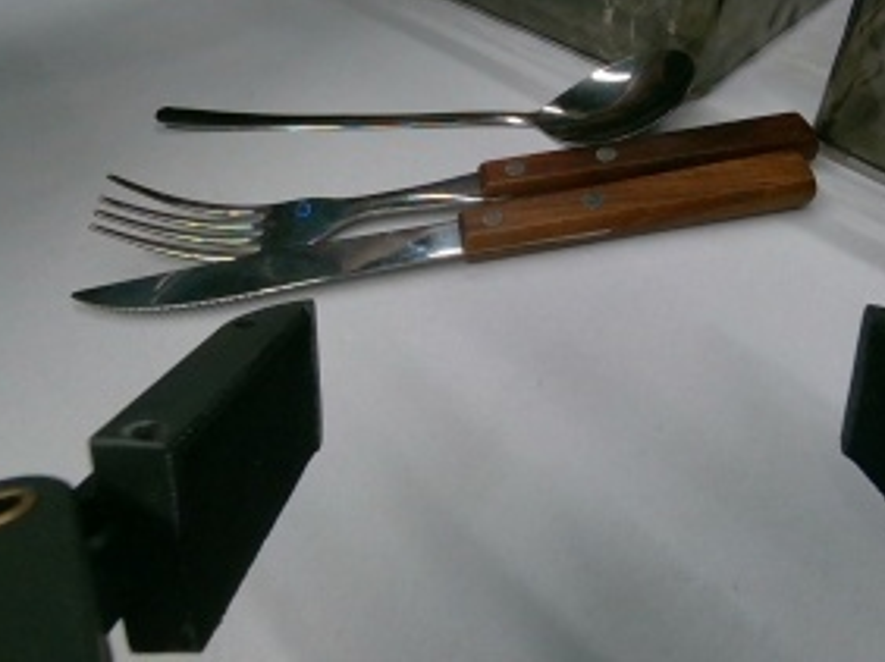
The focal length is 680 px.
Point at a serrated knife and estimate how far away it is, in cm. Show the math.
Position in the image: (478, 243)
Opposite edges: (90, 303), (810, 175)
Apparent size = √((810 - 90)² + (303 - 175)²) = 731 px
Actual size ≈ 19.7 cm
Depth = focal length · actual size / apparent size = 680 · 19.7 / 731 = 18.3 cm
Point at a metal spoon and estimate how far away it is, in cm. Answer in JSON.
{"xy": [616, 101], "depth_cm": 20.6}
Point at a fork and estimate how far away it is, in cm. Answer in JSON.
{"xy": [478, 189], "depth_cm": 19.6}
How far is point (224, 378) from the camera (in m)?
0.07
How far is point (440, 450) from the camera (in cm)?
14.9
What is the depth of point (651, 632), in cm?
12.3
